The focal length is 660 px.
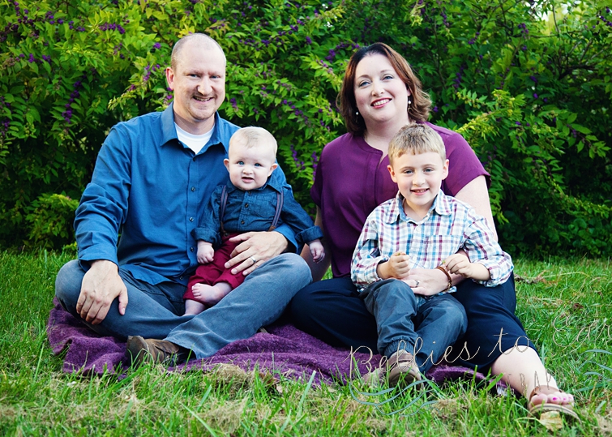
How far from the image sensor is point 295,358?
8.79 feet

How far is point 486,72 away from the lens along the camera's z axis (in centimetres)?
534

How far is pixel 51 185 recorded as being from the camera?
5454mm

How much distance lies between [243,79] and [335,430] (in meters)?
3.28

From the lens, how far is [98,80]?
499cm

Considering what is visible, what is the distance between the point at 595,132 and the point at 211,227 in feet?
12.5

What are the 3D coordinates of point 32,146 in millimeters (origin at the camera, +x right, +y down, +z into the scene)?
(-2117, -559, 5192)

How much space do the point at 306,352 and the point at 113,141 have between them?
55.9 inches

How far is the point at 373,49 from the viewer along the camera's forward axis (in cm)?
354

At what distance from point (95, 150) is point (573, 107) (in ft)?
13.2

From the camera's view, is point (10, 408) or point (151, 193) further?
point (151, 193)

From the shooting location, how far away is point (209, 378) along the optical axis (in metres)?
2.42

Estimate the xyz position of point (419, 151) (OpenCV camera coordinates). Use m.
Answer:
(0.51, -0.30, 2.93)

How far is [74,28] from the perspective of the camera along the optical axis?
4738 mm

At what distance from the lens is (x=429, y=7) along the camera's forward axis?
17.6 ft

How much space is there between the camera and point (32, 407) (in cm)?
214

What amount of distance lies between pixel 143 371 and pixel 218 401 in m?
0.38

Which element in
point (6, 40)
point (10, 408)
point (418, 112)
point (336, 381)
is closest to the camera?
point (10, 408)

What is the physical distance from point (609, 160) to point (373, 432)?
4.74 m

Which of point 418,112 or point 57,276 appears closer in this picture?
point 57,276

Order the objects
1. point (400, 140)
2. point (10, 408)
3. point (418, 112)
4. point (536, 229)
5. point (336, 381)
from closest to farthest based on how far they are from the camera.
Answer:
point (10, 408) → point (336, 381) → point (400, 140) → point (418, 112) → point (536, 229)

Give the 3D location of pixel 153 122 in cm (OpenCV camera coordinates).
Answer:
(-79, -50, 347)
